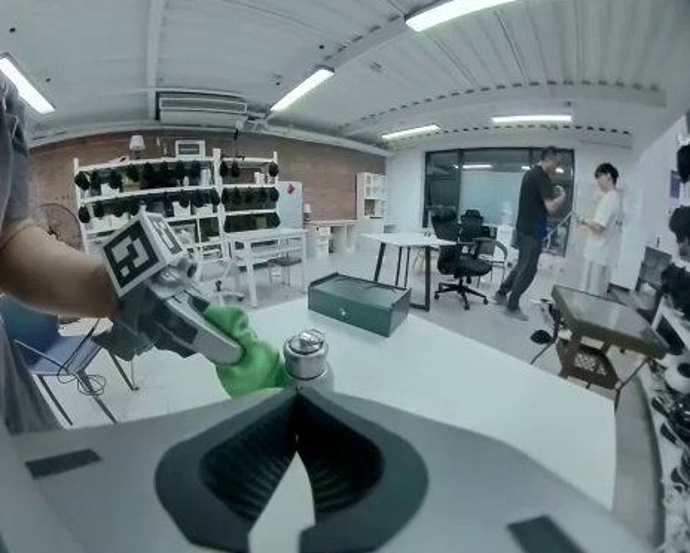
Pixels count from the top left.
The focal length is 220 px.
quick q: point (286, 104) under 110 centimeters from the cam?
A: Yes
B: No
B: No
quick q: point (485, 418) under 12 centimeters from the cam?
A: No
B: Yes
A: No
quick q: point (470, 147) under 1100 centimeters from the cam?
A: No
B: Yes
B: Yes
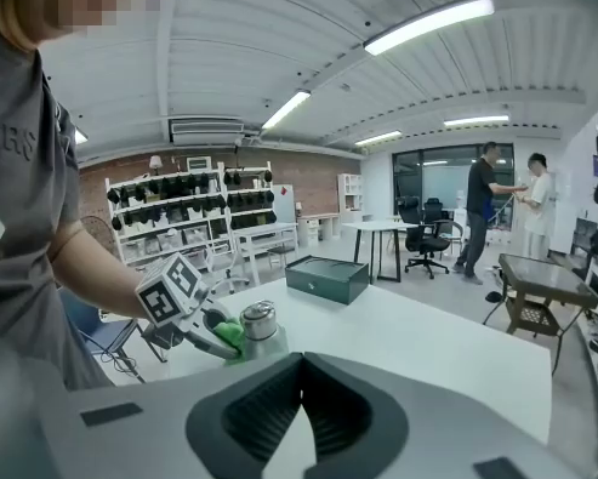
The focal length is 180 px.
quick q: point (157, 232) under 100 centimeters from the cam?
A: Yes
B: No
B: No
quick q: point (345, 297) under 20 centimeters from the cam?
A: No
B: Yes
A: No
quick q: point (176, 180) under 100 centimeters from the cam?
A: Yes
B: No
B: No
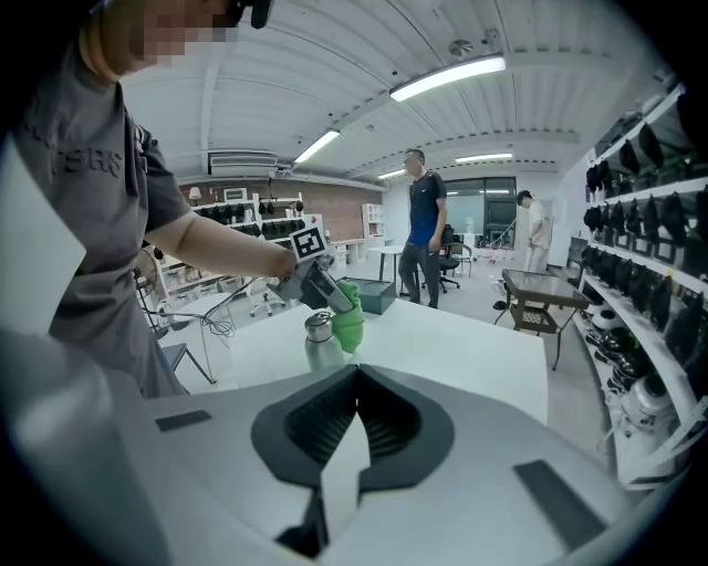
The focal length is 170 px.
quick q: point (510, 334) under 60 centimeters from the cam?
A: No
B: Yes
B: Yes
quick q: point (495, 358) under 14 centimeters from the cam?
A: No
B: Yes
A: No
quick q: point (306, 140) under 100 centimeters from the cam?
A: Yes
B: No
B: No
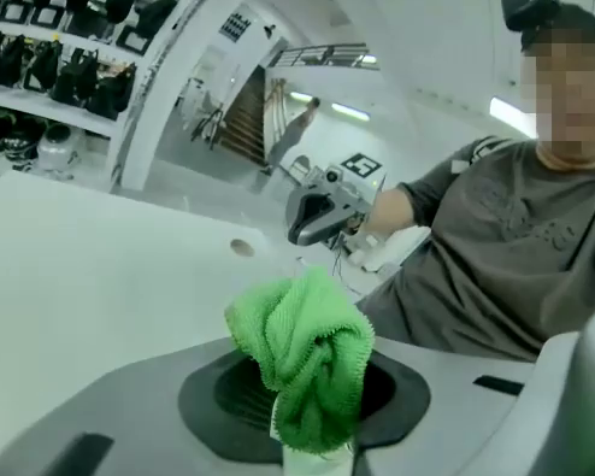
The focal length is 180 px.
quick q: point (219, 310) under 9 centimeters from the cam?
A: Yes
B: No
B: No
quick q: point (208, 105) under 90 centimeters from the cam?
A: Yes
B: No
B: No
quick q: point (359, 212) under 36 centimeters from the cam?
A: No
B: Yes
B: Yes
